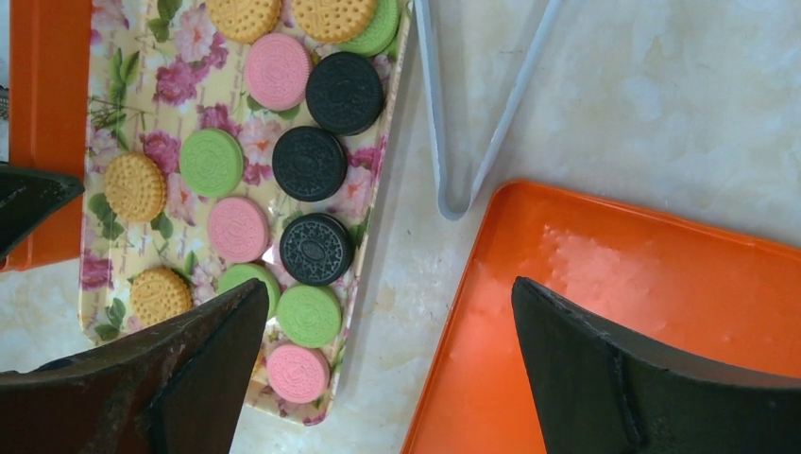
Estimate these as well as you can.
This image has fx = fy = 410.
Select true or false: in the wrist camera view, the gripper is to the left of the green cookie at (213, 160).
1) false
2) true
1
Quick one, camera's view: which side of the green cookie at (213, 160) is closer to the gripper, right or left?
1) left
2) right
2
If something struck the tray at (693, 283) on its left as seen in the photo, would the tray at (693, 283) move toward the edge or the middle of the frame?
1) the middle
2) the edge
2
